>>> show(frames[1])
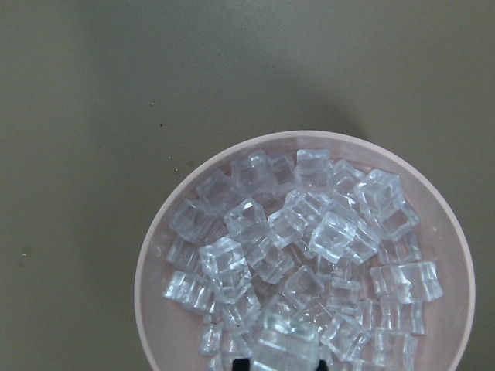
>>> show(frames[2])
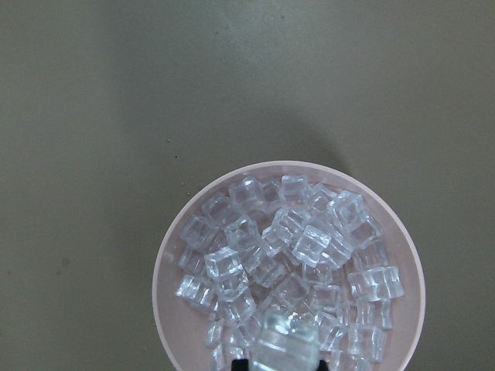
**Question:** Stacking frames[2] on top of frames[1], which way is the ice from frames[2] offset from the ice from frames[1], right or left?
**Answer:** left

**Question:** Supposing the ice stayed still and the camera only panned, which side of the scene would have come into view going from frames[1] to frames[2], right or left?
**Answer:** right

